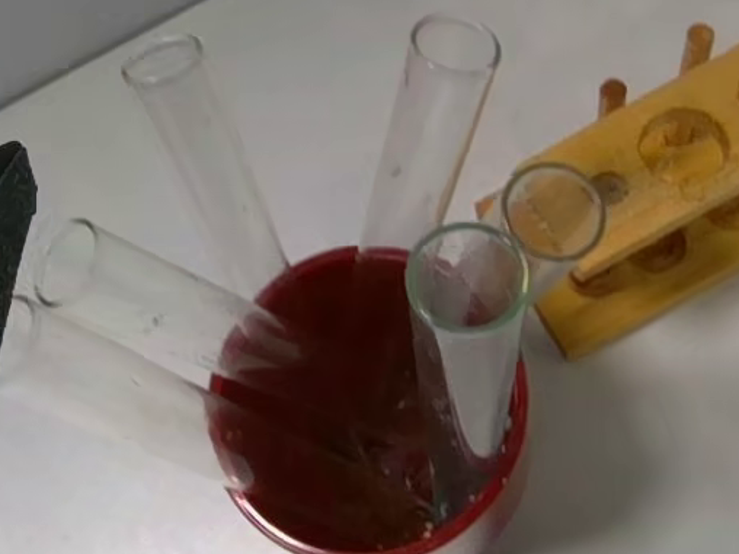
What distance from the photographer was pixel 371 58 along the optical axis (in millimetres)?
379

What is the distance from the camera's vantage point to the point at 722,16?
35.4 cm

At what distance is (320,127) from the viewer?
373mm

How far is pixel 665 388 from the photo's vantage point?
313 mm

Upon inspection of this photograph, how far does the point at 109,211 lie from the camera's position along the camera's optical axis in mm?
379

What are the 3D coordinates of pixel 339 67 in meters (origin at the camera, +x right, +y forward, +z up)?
(-0.013, 0.381, 0.086)

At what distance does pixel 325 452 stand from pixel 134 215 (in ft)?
0.51

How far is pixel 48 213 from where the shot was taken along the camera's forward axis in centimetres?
38.5

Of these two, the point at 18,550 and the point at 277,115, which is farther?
the point at 277,115

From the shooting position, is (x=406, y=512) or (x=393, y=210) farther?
(x=393, y=210)

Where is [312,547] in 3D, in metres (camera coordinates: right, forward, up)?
(-0.014, 0.230, -0.064)

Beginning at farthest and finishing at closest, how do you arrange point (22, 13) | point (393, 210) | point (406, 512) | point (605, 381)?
point (22, 13) → point (393, 210) → point (605, 381) → point (406, 512)

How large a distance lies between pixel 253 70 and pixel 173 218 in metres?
0.07

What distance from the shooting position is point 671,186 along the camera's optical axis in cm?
24.5

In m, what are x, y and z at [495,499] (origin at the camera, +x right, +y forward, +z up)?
(0.029, 0.226, -0.052)

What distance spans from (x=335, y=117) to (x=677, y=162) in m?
0.16

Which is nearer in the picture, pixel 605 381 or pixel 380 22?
pixel 605 381

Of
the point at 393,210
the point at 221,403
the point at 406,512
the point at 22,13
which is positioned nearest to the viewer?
the point at 221,403

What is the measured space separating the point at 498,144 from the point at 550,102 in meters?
0.03

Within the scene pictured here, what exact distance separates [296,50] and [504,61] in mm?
87

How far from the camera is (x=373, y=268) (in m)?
0.26

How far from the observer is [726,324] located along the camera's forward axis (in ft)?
1.03

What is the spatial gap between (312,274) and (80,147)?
0.18 m
